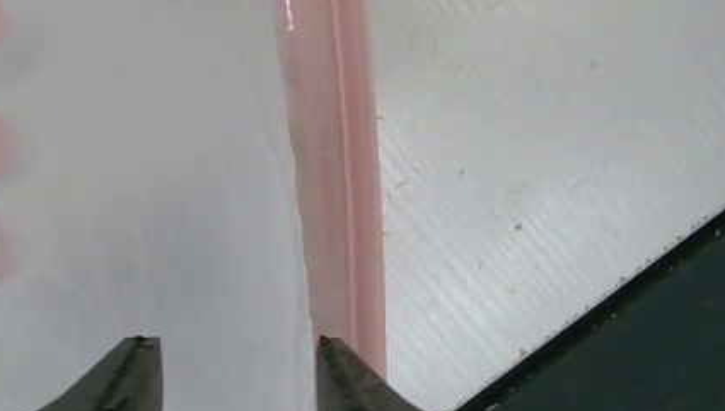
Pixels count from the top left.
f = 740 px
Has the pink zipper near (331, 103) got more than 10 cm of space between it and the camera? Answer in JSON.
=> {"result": true}
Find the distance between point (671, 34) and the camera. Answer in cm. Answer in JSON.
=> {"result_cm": 28.3}
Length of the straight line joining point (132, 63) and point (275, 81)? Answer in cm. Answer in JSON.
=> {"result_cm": 5.0}
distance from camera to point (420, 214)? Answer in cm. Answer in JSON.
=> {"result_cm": 27.1}
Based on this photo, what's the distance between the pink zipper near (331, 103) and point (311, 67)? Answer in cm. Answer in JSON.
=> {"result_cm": 1.4}
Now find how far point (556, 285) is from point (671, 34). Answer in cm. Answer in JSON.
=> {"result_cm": 9.6}
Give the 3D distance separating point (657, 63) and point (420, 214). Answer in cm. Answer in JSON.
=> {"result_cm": 9.8}
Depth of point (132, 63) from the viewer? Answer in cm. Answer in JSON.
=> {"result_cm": 25.4}
